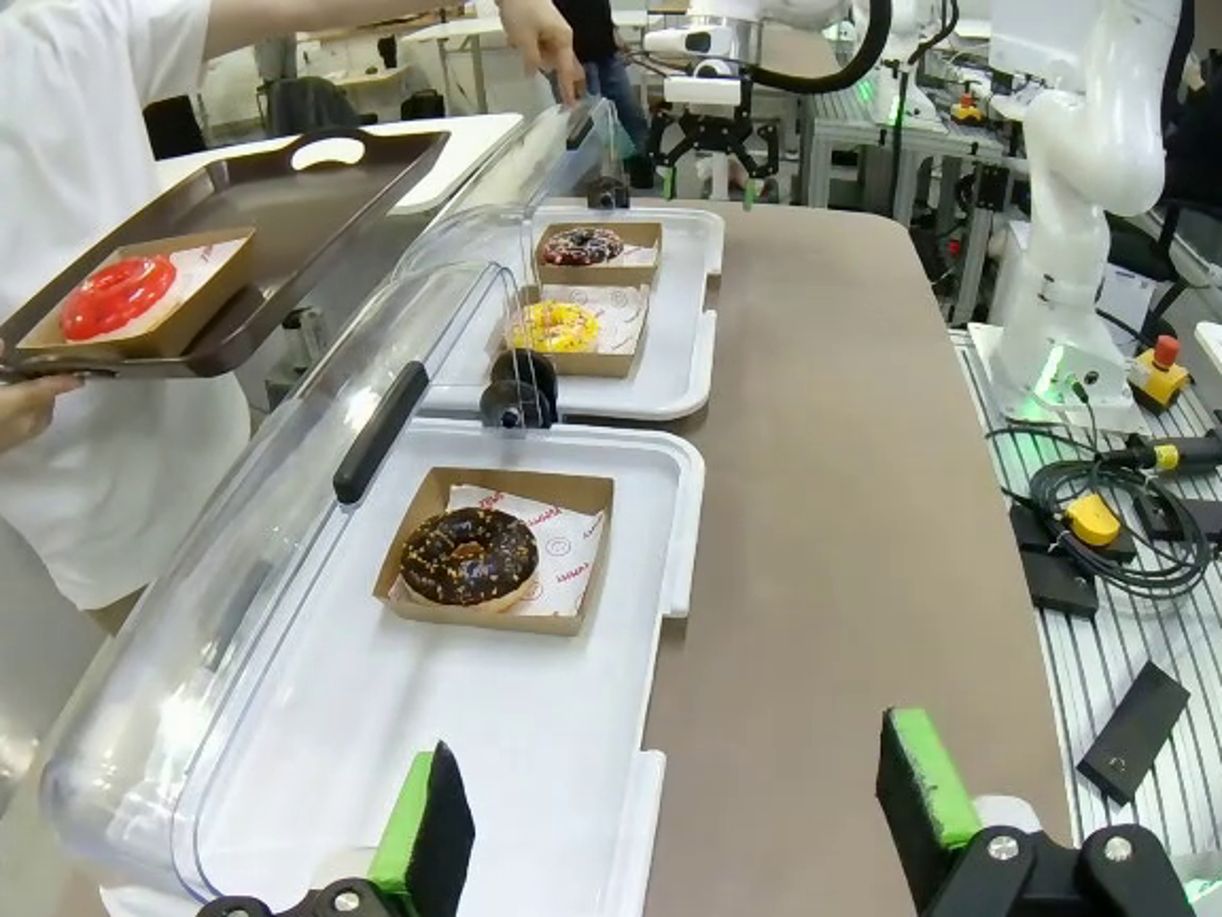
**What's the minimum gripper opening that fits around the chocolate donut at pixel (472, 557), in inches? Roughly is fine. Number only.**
4

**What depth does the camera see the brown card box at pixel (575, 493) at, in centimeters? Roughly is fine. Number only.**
56

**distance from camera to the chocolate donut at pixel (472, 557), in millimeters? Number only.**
511

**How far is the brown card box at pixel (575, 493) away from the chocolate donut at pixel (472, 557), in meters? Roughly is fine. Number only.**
0.10

